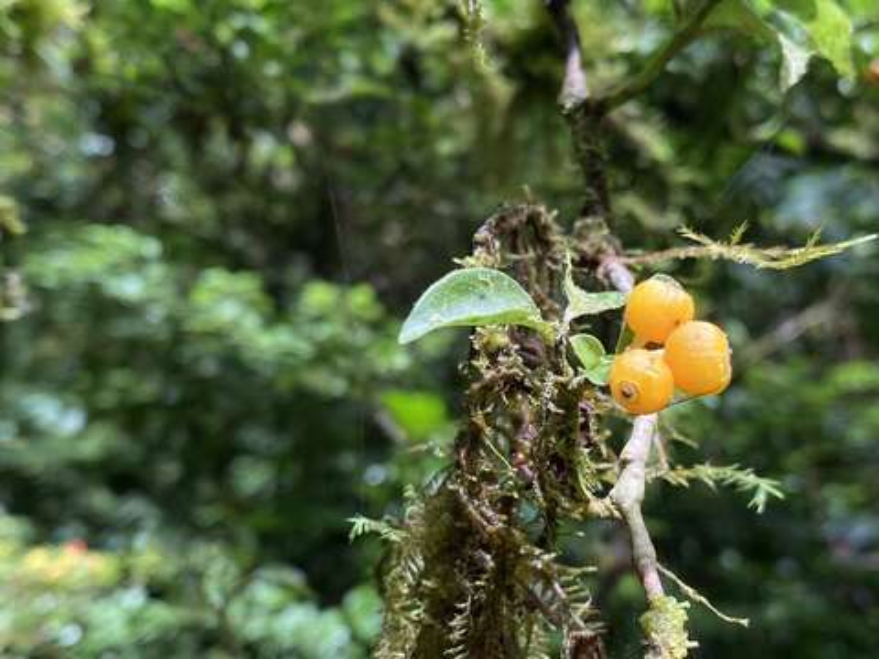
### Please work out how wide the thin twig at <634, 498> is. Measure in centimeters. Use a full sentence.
To fit around the thin twig at <634, 498>, the fingers should spread 0.4 cm.

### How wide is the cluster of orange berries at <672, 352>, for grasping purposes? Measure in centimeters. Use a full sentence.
The width of the cluster of orange berries at <672, 352> is 1.5 cm.

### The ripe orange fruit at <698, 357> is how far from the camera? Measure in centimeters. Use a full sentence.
The ripe orange fruit at <698, 357> lies at roughly 18.5 cm from the camera.

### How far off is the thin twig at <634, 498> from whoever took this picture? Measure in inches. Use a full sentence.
In camera coordinates, the thin twig at <634, 498> has a depth of 7.7 in.

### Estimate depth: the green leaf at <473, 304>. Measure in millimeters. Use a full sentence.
In this image, the depth of the green leaf at <473, 304> is roughly 183 mm.

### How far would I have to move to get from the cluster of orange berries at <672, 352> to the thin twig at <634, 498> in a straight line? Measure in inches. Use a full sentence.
From the cluster of orange berries at <672, 352> to the thin twig at <634, 498> it is 0.9 in.

